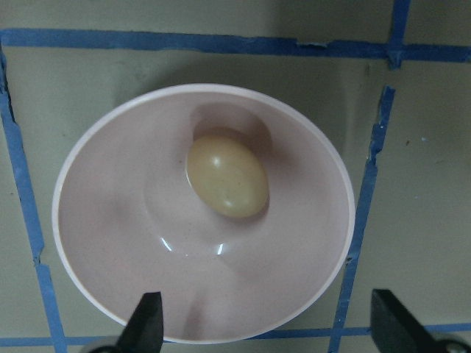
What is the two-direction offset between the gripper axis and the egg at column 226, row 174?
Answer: 1.9 cm to the left and 5.5 cm up
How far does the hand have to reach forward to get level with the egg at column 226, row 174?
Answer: 4.0 cm
